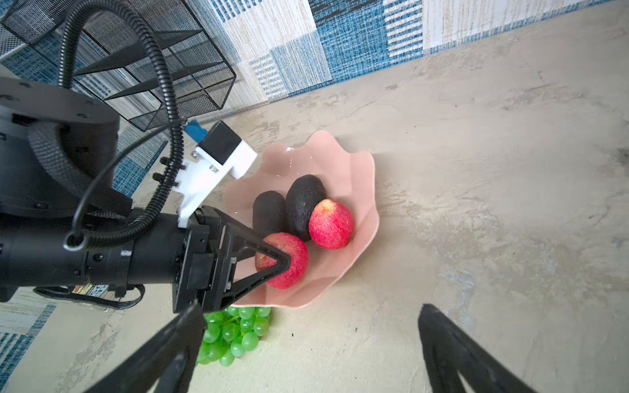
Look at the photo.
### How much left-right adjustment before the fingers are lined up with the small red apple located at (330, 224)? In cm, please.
Right 2.5 cm.

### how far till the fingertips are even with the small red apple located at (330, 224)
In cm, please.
About 14.8 cm.

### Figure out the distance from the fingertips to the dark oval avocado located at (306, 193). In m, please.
About 0.210 m.

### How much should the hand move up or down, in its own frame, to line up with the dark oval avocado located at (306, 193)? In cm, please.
Down 4.6 cm.

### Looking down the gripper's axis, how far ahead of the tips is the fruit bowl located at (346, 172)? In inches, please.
About 9.3 in.

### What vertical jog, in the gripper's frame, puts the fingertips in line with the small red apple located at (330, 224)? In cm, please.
Down 5.4 cm.

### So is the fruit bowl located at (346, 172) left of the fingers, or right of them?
Right.

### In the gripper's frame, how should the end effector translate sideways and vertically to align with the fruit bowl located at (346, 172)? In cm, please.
Right 5.4 cm / down 3.1 cm.

